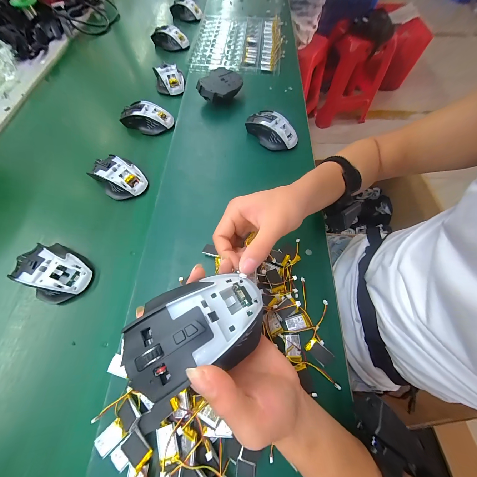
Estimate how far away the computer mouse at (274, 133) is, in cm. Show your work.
Endpoints: (247, 130), (295, 130)
Real span ≈ 10.1 cm
Span in pixels = 295 - 247 = 48 px
Focal length ≈ 200 px
Distance = focal length × real span / span in pixels = 200 × 10.1 / 48 = 42.1 cm
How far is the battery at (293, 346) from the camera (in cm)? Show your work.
Endpoints: (292, 334), (294, 362)
Real span ≈ 3.7 cm
Span in pixels = √((294 - 292)² + (362 - 334)²) = 28 px
Distance = focal length × real span / span in pixels = 200 × 3.7 / 28 = 26.4 cm
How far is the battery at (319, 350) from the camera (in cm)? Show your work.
Endpoints: (308, 341), (330, 362)
Real span ≈ 3.9 cm
Span in pixels = √((330 - 308)² + (362 - 341)²) = 30 px
Distance = focal length × real span / span in pixels = 200 × 3.9 / 30 = 26.0 cm
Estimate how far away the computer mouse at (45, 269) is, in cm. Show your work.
Endpoints: (21, 254), (84, 291)
Real span ≈ 10.8 cm
Span in pixels = √((84 - 21)² + (291 - 254)²) = 73 px
Distance = focal length × real span / span in pixels = 200 × 10.8 / 73 = 29.6 cm
